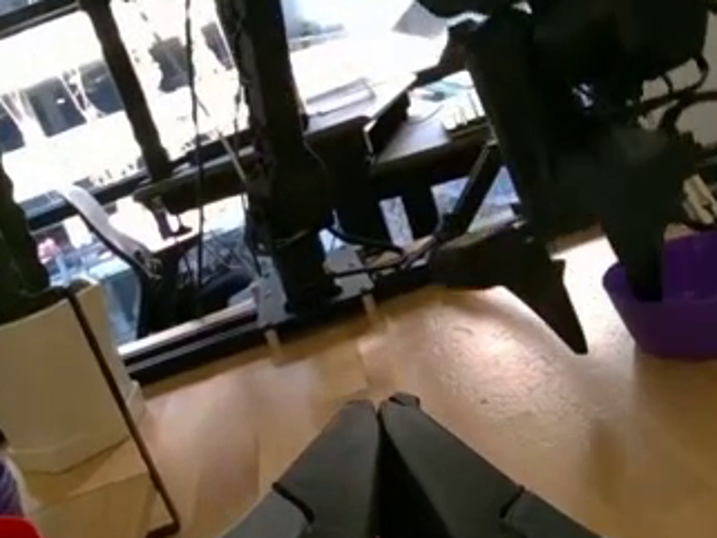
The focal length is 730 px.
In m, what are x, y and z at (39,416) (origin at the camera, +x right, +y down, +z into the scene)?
(-0.271, 0.125, 0.589)

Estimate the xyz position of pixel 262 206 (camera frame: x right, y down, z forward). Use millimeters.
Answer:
(-97, -62, 720)

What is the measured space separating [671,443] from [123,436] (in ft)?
1.442

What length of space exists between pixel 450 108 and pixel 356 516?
138.2cm

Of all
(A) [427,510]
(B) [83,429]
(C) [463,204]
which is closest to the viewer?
(A) [427,510]

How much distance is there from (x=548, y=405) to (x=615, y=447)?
70 mm

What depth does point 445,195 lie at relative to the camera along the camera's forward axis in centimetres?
123.0

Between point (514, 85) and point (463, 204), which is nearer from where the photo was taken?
point (514, 85)

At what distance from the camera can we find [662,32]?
14.92 inches

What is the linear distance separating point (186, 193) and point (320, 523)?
119.9cm

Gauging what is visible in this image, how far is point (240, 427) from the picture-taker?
0.590 m

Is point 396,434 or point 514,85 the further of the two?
point 514,85

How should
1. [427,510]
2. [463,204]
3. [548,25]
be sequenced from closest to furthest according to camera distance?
[427,510]
[548,25]
[463,204]

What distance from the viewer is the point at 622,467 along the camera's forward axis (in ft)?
1.300

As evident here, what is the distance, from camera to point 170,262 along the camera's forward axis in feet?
7.911

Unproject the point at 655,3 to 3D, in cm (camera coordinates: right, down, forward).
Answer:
(14.7, -13.2, 37.5)

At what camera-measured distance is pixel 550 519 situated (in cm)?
6.7

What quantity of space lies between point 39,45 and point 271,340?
8.750 feet

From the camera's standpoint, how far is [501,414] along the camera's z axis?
1.596 feet

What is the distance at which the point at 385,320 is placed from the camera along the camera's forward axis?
2.369 ft

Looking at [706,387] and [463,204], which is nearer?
[706,387]

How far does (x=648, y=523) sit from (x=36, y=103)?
10.201ft

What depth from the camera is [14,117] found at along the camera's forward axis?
295.8 cm
